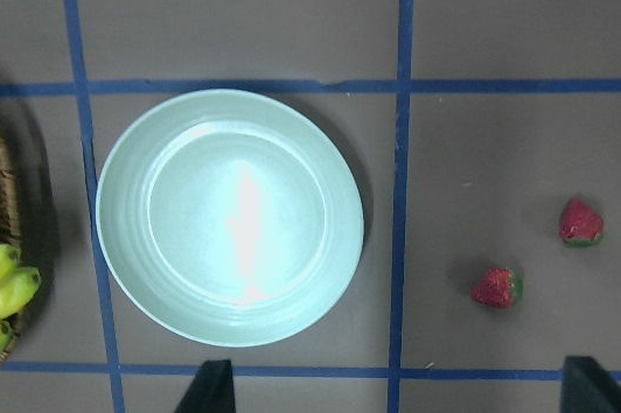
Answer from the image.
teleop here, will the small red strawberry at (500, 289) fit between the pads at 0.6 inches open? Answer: no
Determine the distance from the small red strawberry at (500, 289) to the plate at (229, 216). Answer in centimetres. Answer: Somewhere around 21.5 centimetres.
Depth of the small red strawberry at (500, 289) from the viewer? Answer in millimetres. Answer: Roughly 412 millimetres from the viewpoint.
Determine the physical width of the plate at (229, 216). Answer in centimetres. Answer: About 19.8 centimetres.
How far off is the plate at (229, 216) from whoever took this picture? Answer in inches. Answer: Close to 16.7 inches.
